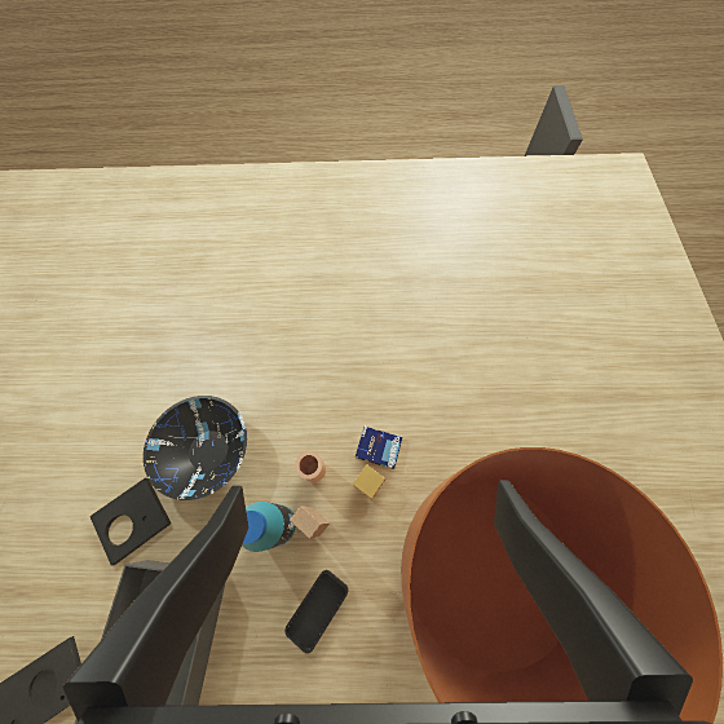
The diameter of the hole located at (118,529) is 36 millimeters.
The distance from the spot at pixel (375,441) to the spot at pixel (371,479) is 54 millimeters.
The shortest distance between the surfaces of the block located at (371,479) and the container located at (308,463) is 39 millimeters.
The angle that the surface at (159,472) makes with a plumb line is 36 degrees.
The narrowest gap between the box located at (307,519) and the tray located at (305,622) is 39 millimeters.
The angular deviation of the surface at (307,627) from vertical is 90 degrees.
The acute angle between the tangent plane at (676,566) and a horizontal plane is 90 degrees.
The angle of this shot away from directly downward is 23 degrees.
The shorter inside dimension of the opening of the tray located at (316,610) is 33 millimeters.
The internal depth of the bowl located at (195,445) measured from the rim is 41 millimeters.
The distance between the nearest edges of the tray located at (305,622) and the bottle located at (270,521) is 55 millimeters.
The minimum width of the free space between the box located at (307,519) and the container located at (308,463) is 30 millimeters.
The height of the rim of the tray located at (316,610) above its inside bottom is 8 millimeters.
